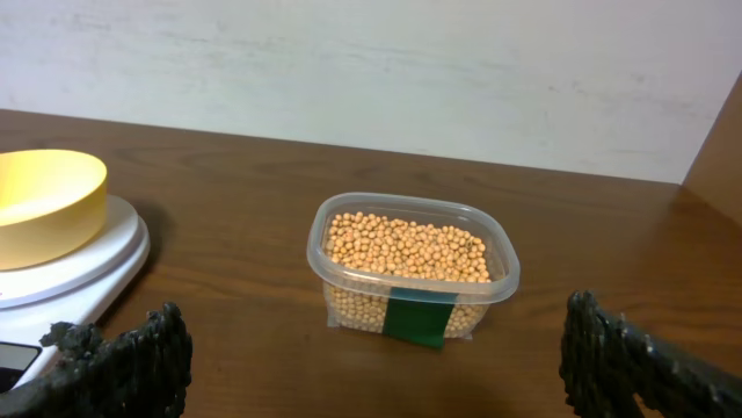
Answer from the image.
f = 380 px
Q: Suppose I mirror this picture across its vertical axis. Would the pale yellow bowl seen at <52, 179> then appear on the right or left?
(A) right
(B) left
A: A
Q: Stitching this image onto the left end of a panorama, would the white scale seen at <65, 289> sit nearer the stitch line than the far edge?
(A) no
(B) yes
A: A
